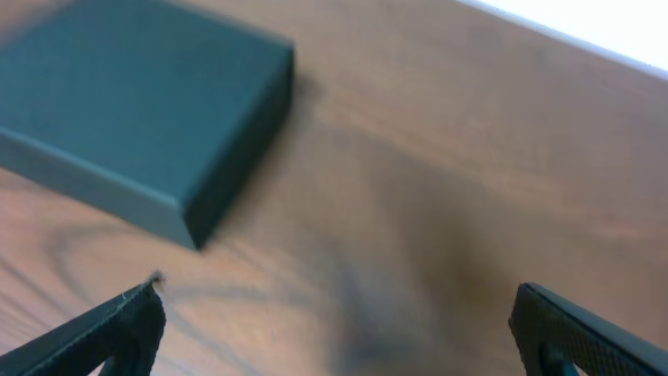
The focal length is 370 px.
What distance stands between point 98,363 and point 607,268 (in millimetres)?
410

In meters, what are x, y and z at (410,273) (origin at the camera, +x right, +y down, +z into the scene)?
(0.065, 0.073, 0.312)

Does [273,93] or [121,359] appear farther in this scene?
[273,93]

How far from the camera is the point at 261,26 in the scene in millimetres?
449

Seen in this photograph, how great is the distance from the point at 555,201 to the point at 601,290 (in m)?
0.092

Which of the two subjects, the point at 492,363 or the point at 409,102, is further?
the point at 409,102

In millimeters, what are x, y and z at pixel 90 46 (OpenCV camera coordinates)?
(-189, -109, 279)

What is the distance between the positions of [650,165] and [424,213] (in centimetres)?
30.3

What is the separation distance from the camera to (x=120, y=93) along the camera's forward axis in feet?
0.853

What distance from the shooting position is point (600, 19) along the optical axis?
0.529 metres

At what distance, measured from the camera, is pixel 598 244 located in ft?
1.169

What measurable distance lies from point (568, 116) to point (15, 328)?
1.888 ft

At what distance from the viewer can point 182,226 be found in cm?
25.1

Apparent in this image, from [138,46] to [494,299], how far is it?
359mm

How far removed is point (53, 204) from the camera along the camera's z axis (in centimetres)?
29.5

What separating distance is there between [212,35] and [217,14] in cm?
17.2

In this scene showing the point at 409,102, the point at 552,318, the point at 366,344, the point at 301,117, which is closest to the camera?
the point at 552,318

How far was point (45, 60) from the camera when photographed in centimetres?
26.6

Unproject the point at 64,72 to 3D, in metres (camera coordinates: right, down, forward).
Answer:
(-0.196, -0.084, 0.262)

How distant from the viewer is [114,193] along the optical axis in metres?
0.247

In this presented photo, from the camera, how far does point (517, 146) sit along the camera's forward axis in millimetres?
409

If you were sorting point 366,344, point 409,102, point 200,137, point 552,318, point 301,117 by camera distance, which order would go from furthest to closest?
point 409,102
point 301,117
point 366,344
point 200,137
point 552,318

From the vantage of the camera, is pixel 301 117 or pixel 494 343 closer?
pixel 494 343
